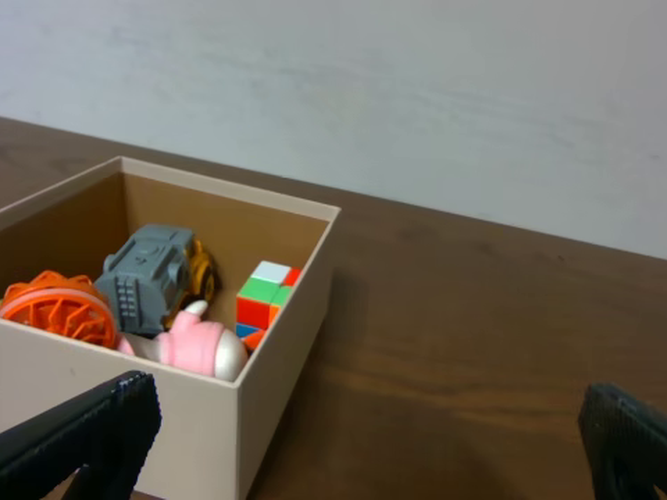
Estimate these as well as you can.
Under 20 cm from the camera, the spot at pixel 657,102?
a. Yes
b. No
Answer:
b. No
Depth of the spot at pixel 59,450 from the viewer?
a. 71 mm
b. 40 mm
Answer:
a. 71 mm
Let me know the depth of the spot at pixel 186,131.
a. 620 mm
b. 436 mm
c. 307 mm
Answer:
a. 620 mm
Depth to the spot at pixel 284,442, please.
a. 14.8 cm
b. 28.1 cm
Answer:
b. 28.1 cm
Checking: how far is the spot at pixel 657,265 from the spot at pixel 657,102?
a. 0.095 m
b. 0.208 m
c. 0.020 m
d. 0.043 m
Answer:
b. 0.208 m
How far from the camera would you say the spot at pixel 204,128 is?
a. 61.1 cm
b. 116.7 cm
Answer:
a. 61.1 cm
